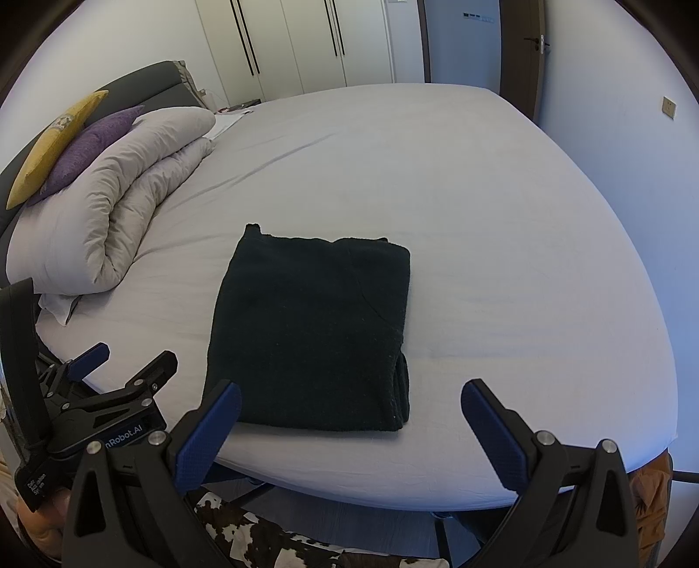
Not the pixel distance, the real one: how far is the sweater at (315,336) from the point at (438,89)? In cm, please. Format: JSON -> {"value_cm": 139.9}
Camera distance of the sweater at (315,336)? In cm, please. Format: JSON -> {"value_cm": 30.3}
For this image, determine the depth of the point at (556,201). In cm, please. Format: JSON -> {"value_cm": 42.0}
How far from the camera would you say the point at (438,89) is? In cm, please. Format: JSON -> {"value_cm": 100.3}
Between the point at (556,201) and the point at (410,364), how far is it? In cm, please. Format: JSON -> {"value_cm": 47.6}
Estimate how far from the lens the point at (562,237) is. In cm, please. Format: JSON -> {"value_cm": 36.5}
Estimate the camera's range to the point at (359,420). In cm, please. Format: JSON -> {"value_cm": 25.2}
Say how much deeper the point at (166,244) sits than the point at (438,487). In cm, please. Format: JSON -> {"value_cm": 31.9}
